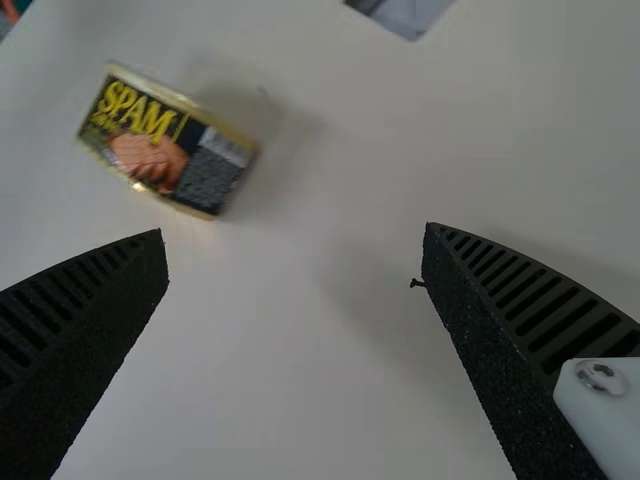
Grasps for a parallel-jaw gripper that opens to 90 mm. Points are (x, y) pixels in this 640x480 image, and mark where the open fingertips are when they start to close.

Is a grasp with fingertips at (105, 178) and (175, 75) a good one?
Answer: Yes

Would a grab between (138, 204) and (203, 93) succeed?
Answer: Yes

